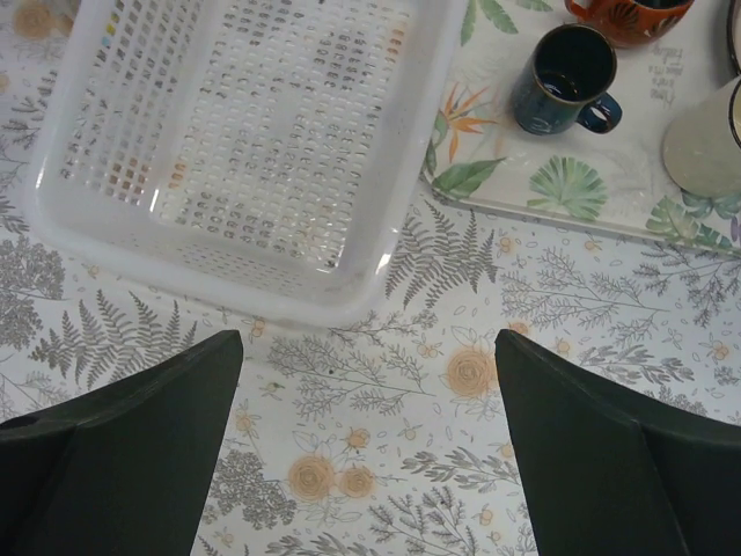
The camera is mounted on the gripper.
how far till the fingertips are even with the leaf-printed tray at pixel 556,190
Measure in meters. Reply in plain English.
The approach-axis offset between the TCP and the leaf-printed tray at pixel 556,190 is 0.252 meters.

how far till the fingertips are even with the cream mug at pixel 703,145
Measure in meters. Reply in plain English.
The approach-axis offset between the TCP and the cream mug at pixel 703,145 is 0.235 meters.

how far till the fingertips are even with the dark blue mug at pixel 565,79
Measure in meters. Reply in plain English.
The approach-axis offset between the TCP and the dark blue mug at pixel 565,79 is 0.290 meters.

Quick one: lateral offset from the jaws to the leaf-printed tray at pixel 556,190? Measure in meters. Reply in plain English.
The left/right displacement of the leaf-printed tray at pixel 556,190 relative to the tool tip is 0.171 meters right.

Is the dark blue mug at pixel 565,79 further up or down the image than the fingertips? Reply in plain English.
In the image, the dark blue mug at pixel 565,79 appears further up.

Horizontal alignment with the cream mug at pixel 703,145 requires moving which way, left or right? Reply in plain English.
From the hand's current position, the cream mug at pixel 703,145 is to the right.

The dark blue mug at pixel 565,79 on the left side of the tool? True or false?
false

